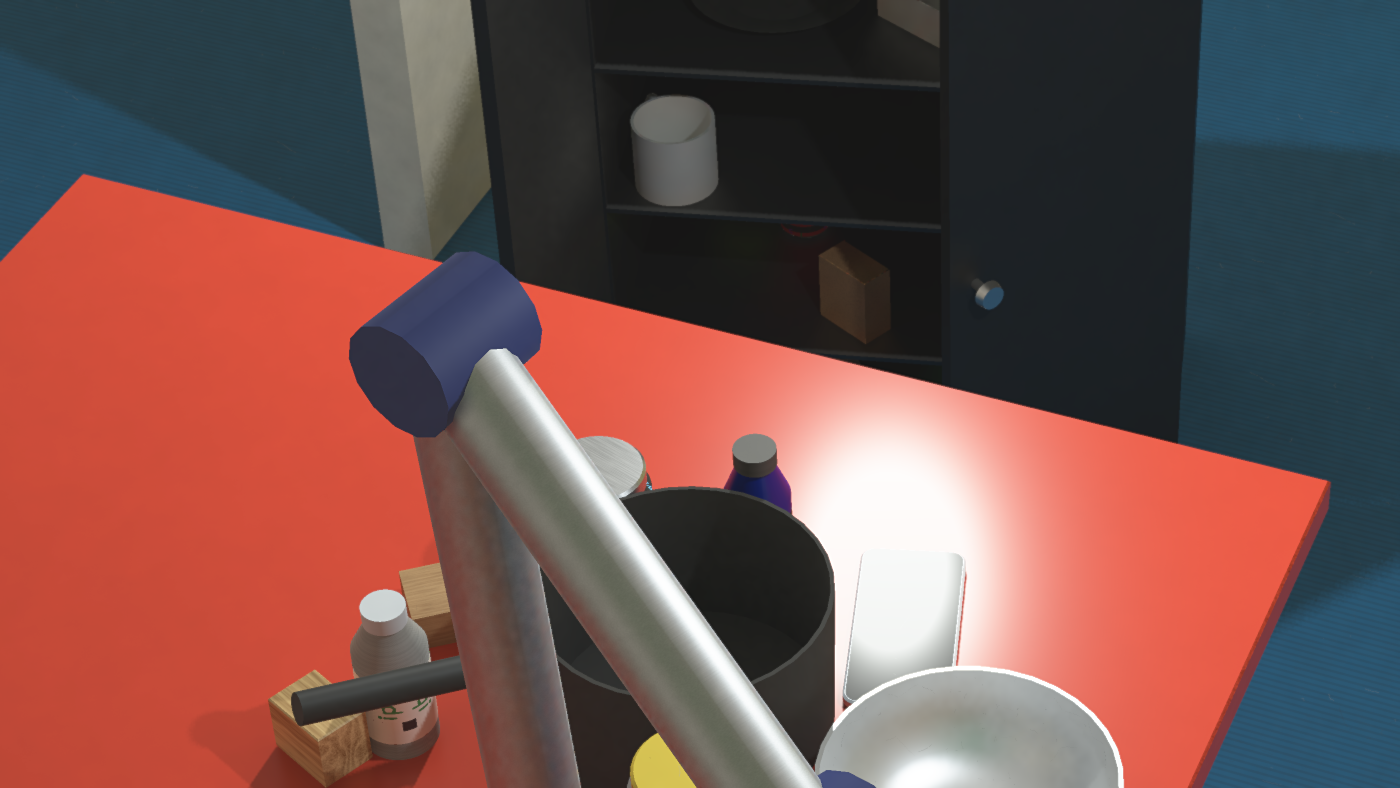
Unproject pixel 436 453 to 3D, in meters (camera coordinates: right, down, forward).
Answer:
(-0.128, 0.029, 1.669)

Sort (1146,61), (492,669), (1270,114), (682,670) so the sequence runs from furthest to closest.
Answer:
1. (1270,114)
2. (1146,61)
3. (492,669)
4. (682,670)

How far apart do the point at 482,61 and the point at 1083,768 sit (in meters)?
1.05

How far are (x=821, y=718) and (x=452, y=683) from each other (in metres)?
0.25

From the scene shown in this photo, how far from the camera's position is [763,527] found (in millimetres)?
2307

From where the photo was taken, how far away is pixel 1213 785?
329.3 cm

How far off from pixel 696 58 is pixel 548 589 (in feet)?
3.84

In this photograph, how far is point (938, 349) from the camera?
353.2 cm

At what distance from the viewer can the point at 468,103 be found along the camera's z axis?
3.96 meters

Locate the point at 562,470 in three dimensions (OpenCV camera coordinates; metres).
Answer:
(-0.065, 0.036, 1.618)

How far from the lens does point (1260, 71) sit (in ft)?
13.70

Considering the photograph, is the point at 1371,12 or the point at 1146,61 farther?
the point at 1371,12

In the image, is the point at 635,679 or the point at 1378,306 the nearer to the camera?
the point at 635,679

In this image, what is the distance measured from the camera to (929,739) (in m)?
2.25

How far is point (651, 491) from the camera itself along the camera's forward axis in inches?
90.84

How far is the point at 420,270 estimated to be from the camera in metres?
2.69

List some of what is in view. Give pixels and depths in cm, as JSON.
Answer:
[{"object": "bottle", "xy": [389, 652], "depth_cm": 223.3}]

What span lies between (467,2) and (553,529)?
2.35 metres
